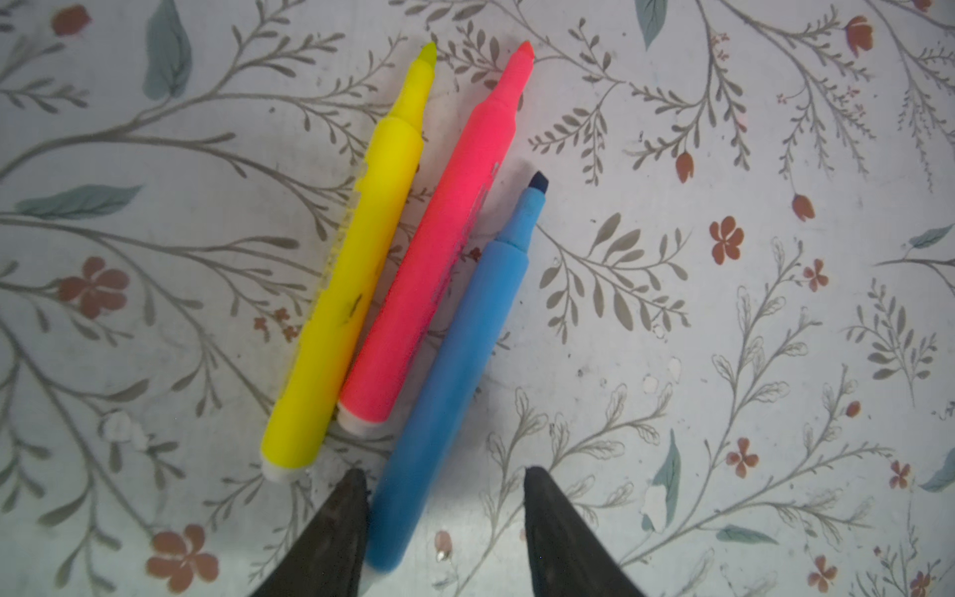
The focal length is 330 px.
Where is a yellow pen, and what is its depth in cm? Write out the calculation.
Pixel: (303, 409)
Endpoints: (277, 481), (435, 45)
Apparent span = sqrt((435 - 277)^2 + (481 - 45)^2) = 464 px
Real span ≈ 12.4 cm
Distance = focal length * real span / apparent span = 330 * 12.4 / 464 = 8.8 cm
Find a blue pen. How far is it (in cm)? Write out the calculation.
Pixel: (419, 454)
Endpoints: (434, 361), (479, 380)
Apparent span = sqrt((479 - 434)^2 + (380 - 361)^2) = 49 px
Real span ≈ 1.4 cm
Distance = focal length * real span / apparent span = 330 * 1.4 / 49 = 9.4 cm
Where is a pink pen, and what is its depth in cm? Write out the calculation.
Pixel: (399, 328)
Endpoints: (351, 433), (527, 41)
Apparent span = sqrt((527 - 351)^2 + (433 - 41)^2) = 430 px
Real span ≈ 12.2 cm
Distance = focal length * real span / apparent span = 330 * 12.2 / 430 = 9.4 cm
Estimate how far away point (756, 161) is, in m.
0.13
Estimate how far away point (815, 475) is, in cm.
13.6
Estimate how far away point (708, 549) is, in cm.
12.7
